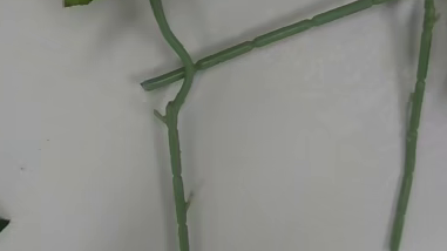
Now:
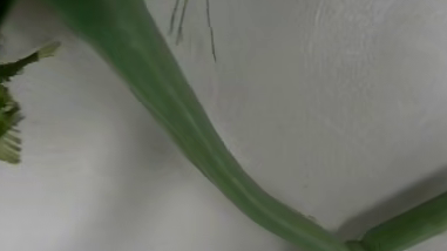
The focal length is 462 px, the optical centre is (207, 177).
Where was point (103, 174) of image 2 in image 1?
[113, 22]
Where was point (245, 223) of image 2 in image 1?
[158, 52]
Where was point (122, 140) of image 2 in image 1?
[123, 10]
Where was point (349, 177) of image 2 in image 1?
[195, 42]
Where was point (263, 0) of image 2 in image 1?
out of view
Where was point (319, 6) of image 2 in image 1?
out of view
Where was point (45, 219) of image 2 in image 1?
[84, 35]
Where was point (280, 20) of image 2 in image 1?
out of view
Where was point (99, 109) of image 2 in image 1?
out of view
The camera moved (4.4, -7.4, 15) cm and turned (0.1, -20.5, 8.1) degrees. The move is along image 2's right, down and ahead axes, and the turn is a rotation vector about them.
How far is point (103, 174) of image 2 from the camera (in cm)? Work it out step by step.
Same point in image 1: (113, 22)
Lens distortion: small
Without the rotation = (113, 22) rotated by (-0.1, 20.5, -8.1) degrees = (259, 28)
Disparity in x = 259 − 103 = 156 px
Pixels from centre = 259 − 207 = 52 px
Depth = (focal length × move right − pixels from centre × move ahead) ÷ disparity = (462 × 4.4 − 52 × 15) ÷ 156 = (2032.8 − 780) ÷ 156 = 1252.8 ÷ 156 = 8.0 cm
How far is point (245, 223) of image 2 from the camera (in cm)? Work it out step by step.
Same point in image 1: (158, 52)
Lens distortion: small
Without the rotation = (158, 52) rotated by (-0.1, 20.5, -8.1) degrees = (308, 47)
Disparity in y = 47 − 223 = -176 px
Pixels from centre = 47 − 177 = -130 px
Depth = (focal length × move down − pixels from centre × move ahead) ÷ disparity = (462 × (-7.4) − (-130) × 15) ÷ (-176) = (-3418.8 − (-1950)) ÷ (-176) = -1468.8 ÷ (-176) = 8.3 cm
